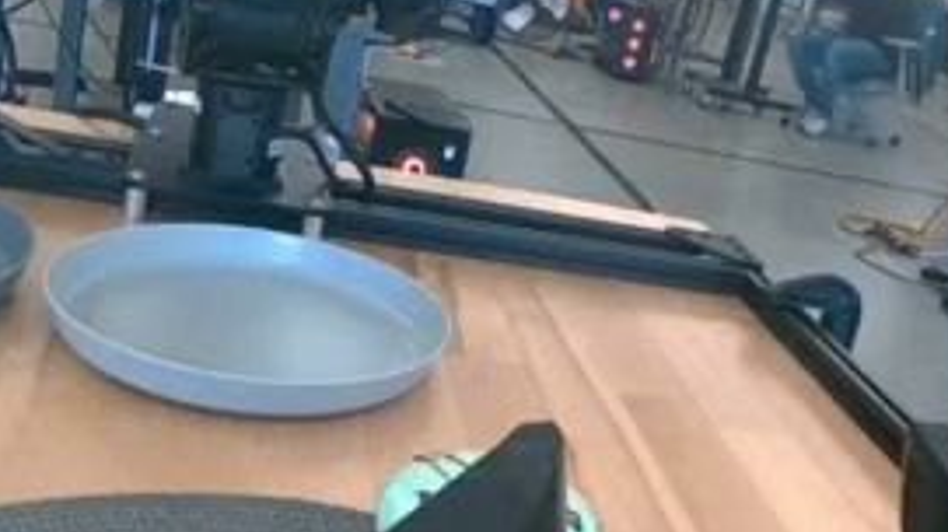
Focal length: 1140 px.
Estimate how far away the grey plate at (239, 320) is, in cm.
52.5
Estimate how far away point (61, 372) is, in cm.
48.2
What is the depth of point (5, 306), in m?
0.527
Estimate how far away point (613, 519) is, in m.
0.482
